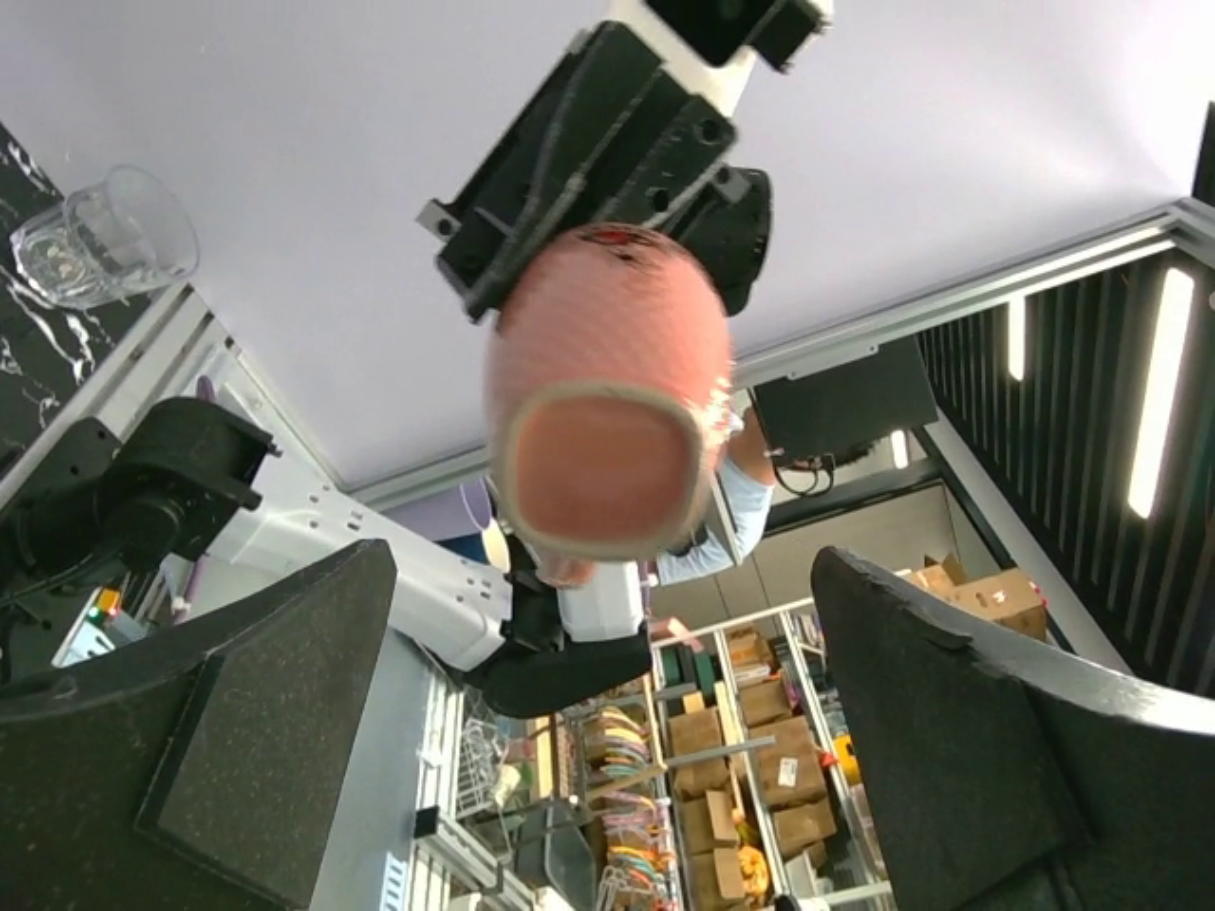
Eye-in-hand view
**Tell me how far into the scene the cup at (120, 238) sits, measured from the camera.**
roughly 48.9 centimeters

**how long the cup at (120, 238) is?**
roughly 11.3 centimeters

